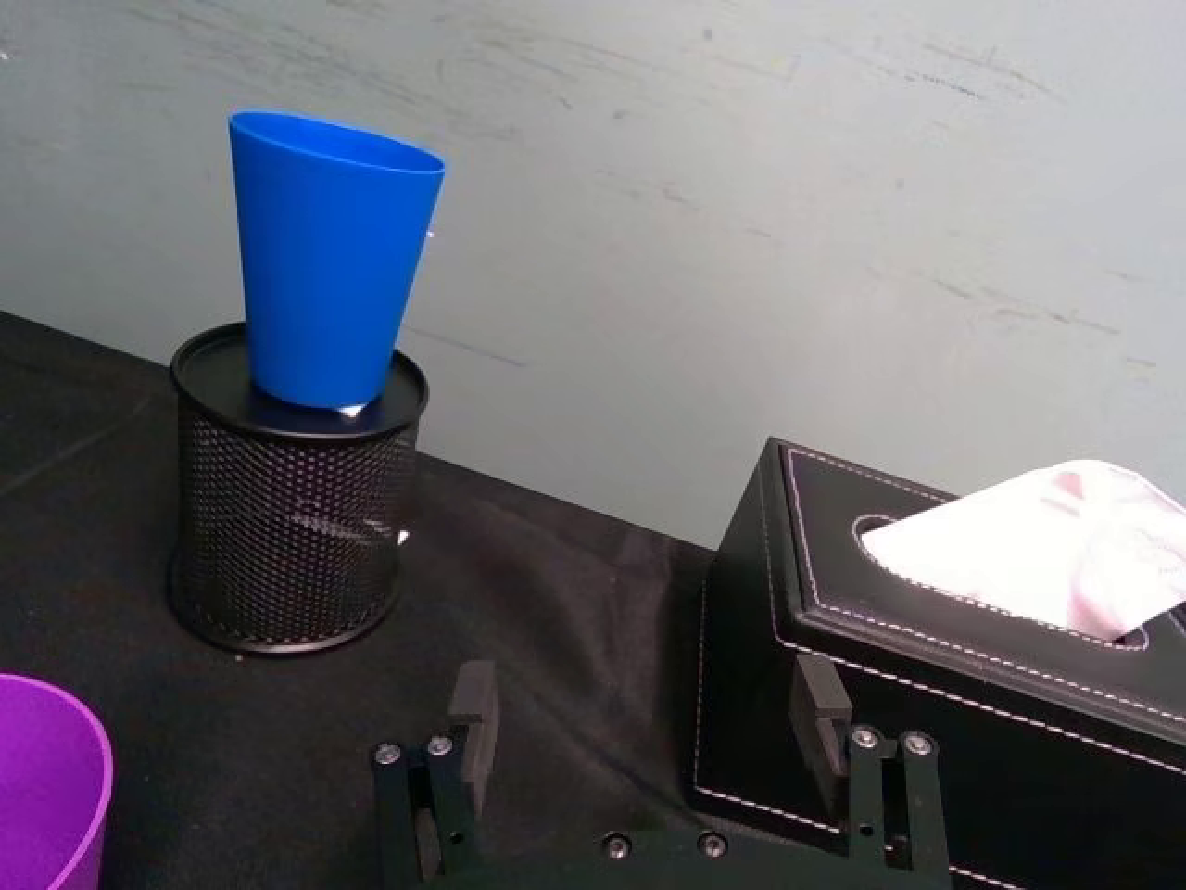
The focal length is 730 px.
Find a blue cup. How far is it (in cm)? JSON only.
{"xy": [334, 258], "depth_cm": 20.9}
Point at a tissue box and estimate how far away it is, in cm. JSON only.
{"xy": [927, 649], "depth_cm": 22.2}
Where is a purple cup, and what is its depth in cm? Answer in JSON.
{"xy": [45, 805], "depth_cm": 15.9}
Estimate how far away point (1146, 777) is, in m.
0.226
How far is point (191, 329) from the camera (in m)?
0.724
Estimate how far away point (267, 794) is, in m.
0.221
